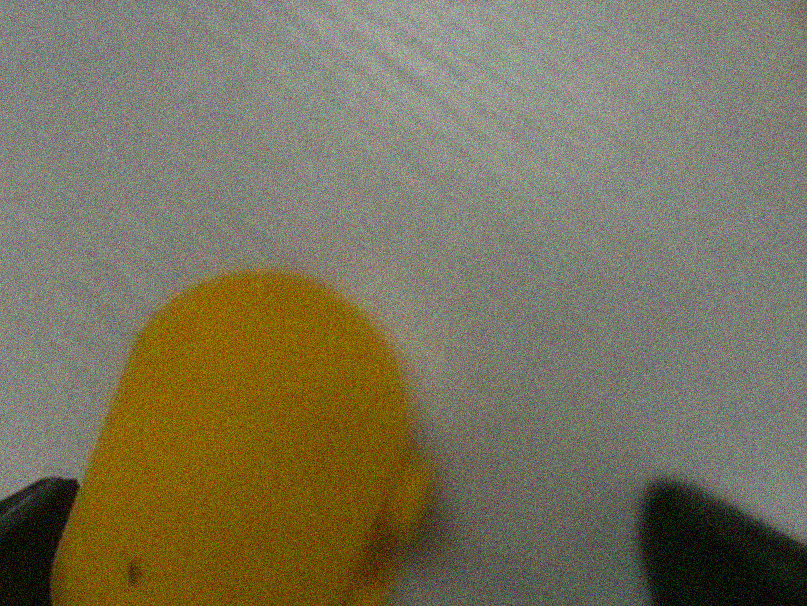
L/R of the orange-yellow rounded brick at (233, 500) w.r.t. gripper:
left
